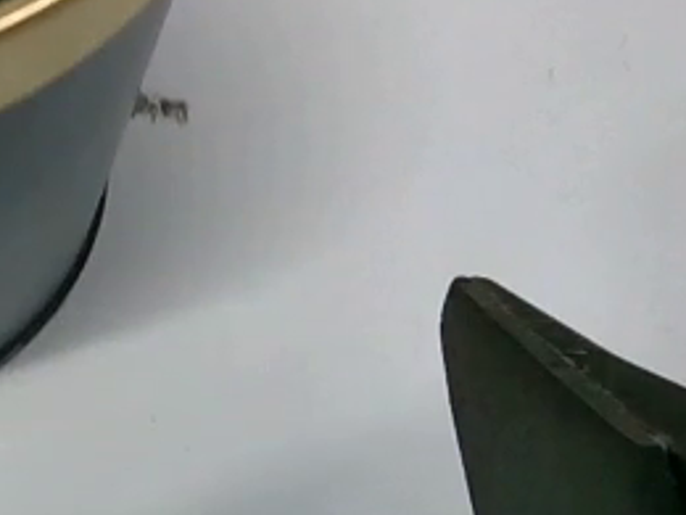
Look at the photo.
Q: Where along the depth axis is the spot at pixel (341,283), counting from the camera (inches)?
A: In camera coordinates, the spot at pixel (341,283) has a depth of 18 inches.
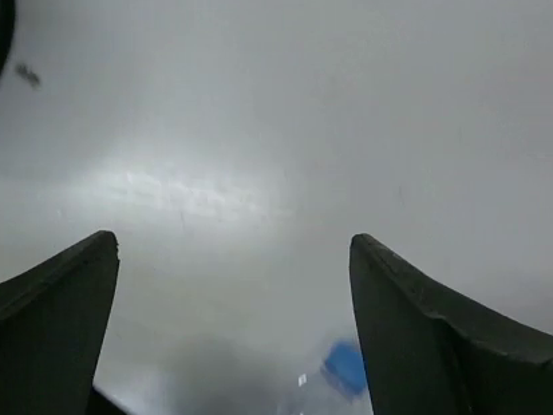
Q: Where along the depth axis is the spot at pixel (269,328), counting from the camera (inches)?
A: In camera coordinates, the spot at pixel (269,328) has a depth of 15 inches.
